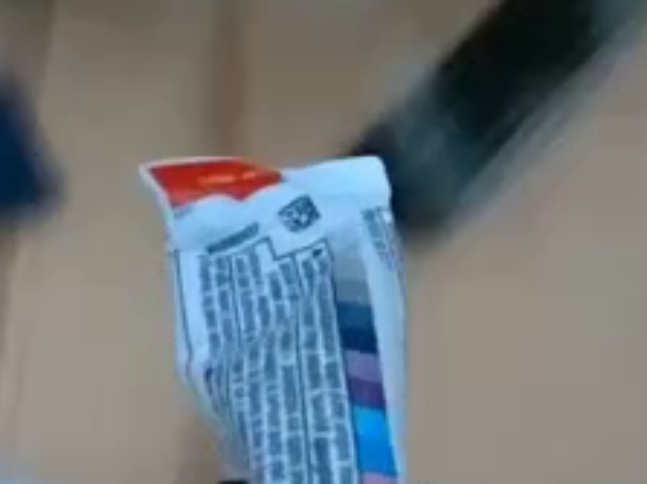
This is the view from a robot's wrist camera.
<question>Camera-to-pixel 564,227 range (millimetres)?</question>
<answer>193 mm</answer>
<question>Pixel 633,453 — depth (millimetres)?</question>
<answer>160 mm</answer>
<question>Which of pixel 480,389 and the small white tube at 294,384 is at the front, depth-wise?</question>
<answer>The small white tube at 294,384</answer>
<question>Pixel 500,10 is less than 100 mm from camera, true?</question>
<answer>No</answer>
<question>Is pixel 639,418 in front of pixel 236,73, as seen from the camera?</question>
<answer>Yes</answer>
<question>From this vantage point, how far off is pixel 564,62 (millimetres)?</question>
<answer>227 mm</answer>
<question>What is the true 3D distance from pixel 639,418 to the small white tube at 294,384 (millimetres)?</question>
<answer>89 mm</answer>
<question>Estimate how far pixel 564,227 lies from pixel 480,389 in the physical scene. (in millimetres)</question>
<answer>43 mm</answer>
